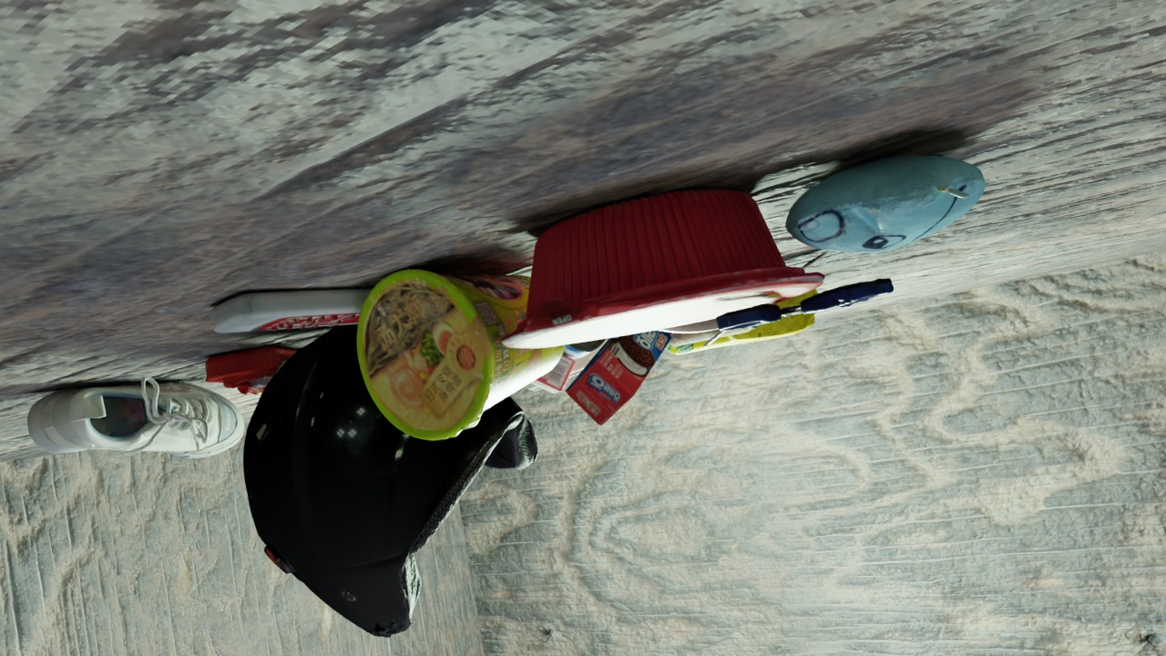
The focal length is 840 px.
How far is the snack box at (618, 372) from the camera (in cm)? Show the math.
Endpoints: (663, 332), (588, 415)
True size ≈ 12.7 cm
Size in pixels = √((663 − 588)² + (415 − 332)²) = 112 px
Distance = focal length × true size ÷ size in pixels = 840 × 12.7 ÷ 112 = 95.2 cm
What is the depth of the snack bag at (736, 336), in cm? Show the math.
Endpoints: (667, 347), (817, 292)
True size ≈ 23.6 cm
Size in pixels = √((817 − 667)² + (347 − 292)²) = 160 px
Distance = focal length × true size ÷ size in pixels = 840 × 23.6 ÷ 160 = 123.9 cm
